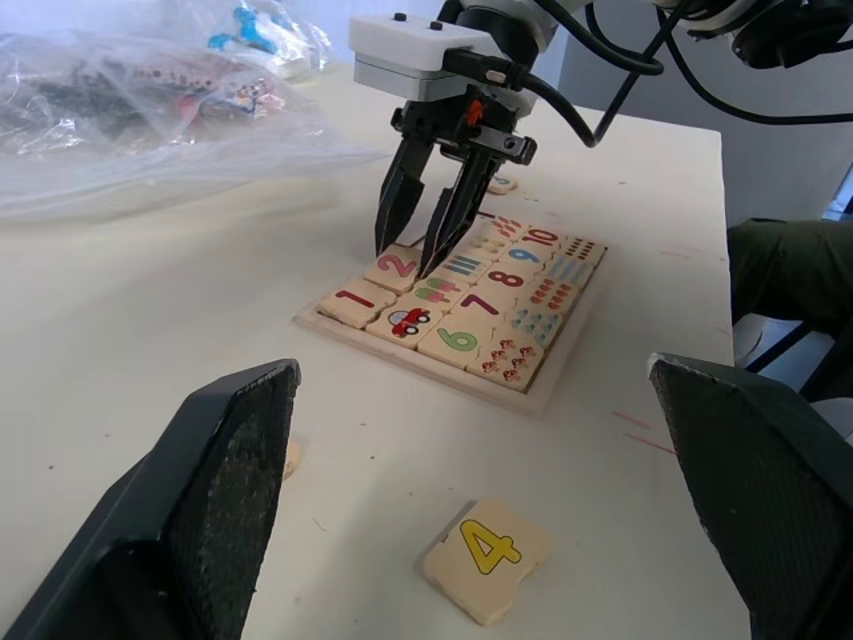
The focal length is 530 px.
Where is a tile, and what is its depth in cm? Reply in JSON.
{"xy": [477, 566], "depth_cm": 16.1}
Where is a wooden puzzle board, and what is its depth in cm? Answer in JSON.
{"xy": [387, 287], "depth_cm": 30.0}
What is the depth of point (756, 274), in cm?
86.8
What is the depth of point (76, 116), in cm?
44.3
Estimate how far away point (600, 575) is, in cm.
16.7
